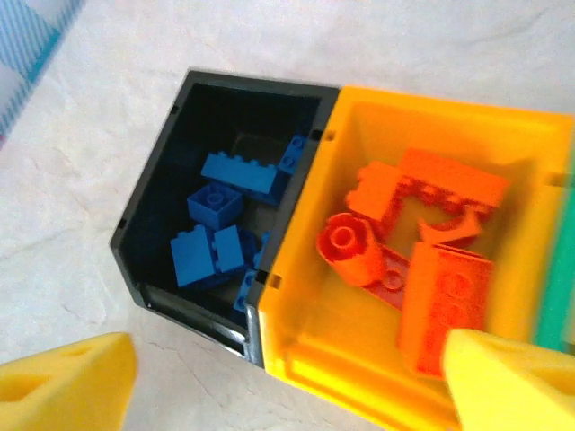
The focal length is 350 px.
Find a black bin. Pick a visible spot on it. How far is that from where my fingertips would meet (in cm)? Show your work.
Where the fingertips would meet: pixel (288, 349), depth ~ 9.3 cm
Black bin: pixel (144, 238), depth ~ 25.4 cm
Ahead = object depth - fingertip depth = 25.4 - 9.3 = 16.1 cm
Right of the fingertips ~ -10.2 cm
Down from the fingertips ~ -1.9 cm
Distance = sqrt(ahead**2 + right**2 + down**2) = sqrt(16.1**2 + (-10.2)**2 + (-1.9)**2) = 19.2 cm
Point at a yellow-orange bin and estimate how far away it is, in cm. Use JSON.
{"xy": [301, 296], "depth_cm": 21.6}
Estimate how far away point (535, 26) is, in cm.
26.5
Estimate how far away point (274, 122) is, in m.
0.274
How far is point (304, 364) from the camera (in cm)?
20.4
